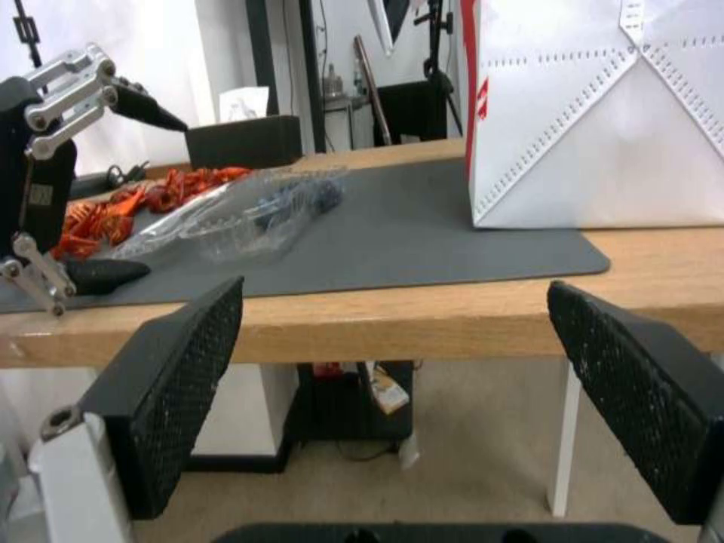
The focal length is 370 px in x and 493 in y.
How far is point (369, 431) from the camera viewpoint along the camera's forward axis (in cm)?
119.7

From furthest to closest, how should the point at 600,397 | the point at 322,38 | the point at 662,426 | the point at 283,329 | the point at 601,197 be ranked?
1. the point at 322,38
2. the point at 601,197
3. the point at 283,329
4. the point at 600,397
5. the point at 662,426

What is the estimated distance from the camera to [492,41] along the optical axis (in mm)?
261

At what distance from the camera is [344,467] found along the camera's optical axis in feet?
3.869

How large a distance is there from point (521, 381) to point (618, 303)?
1.342m

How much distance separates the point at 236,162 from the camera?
0.784 m

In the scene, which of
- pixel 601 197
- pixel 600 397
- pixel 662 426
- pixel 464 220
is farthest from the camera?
pixel 464 220

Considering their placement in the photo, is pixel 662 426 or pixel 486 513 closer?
pixel 662 426

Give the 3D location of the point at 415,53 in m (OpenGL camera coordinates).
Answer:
(0.368, 1.209, -2.654)

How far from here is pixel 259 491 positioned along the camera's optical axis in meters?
1.147

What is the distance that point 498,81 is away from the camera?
0.266m

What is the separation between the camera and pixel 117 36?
33.07 inches

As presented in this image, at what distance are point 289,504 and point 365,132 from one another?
1727 millimetres

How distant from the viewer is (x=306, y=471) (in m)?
1.186

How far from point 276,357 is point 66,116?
174mm

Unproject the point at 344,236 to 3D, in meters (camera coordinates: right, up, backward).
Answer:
(-0.019, 0.026, -0.337)

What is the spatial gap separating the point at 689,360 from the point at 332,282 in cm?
20.2

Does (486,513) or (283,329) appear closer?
(283,329)

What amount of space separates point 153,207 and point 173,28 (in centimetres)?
47.6

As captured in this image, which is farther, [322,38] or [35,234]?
[322,38]

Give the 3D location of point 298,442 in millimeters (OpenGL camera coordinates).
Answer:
(-233, -436, -1261)

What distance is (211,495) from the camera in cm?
116.0

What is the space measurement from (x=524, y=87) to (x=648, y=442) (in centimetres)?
22.8
